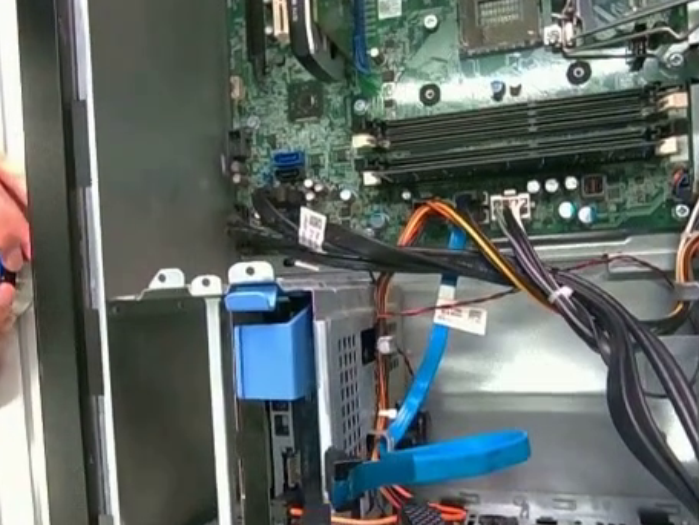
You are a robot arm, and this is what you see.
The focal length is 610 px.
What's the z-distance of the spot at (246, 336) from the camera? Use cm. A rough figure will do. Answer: around 21 centimeters
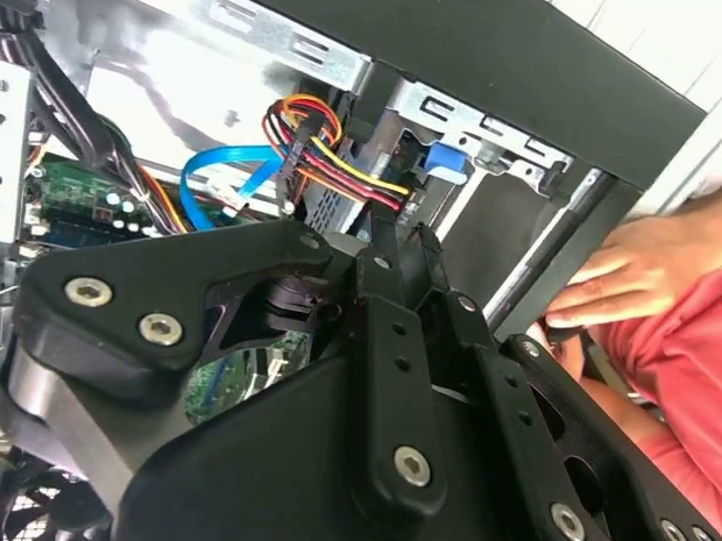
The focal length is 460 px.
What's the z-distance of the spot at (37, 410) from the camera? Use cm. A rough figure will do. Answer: around 7 centimeters
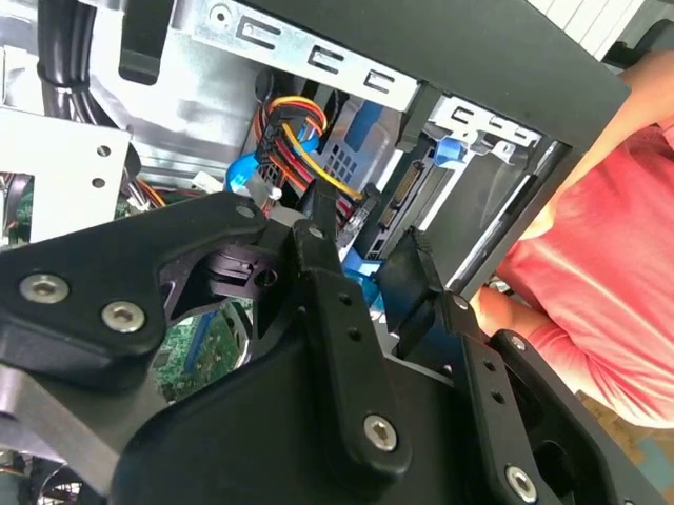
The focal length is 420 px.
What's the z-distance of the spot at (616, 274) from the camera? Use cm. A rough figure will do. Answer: around 65 centimeters
